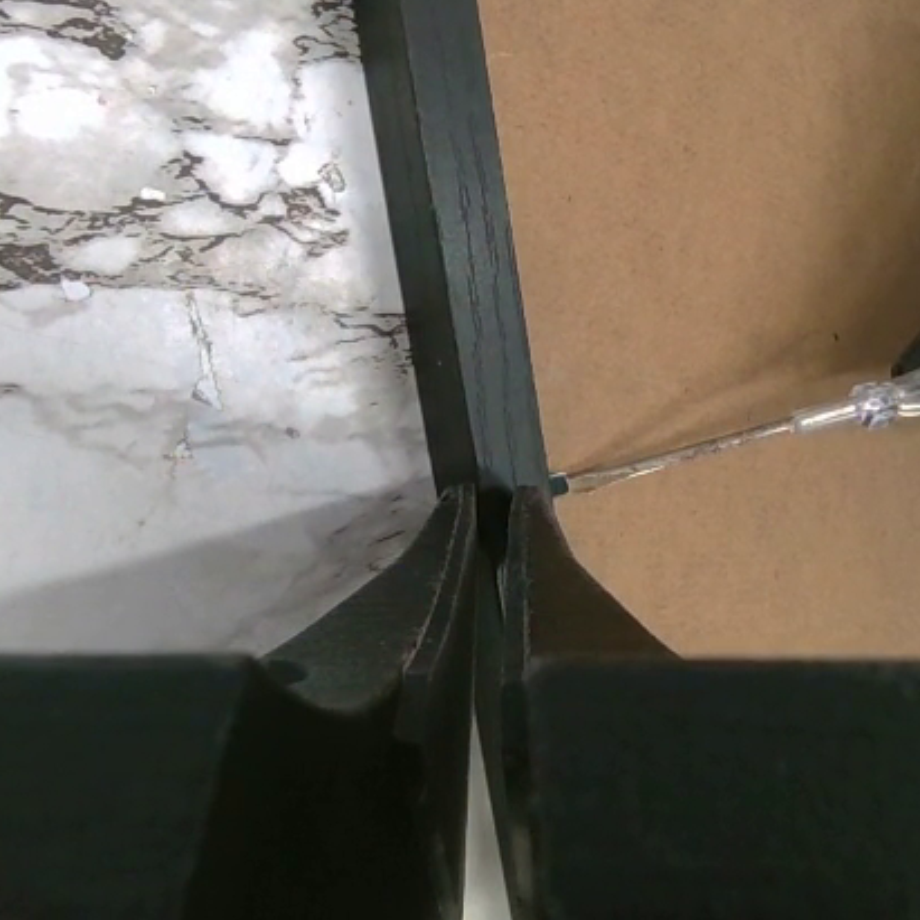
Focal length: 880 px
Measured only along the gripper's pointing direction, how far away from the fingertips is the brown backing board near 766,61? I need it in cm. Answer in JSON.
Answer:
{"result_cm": 10.2}
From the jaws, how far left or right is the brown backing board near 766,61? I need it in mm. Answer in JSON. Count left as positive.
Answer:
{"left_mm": -58}
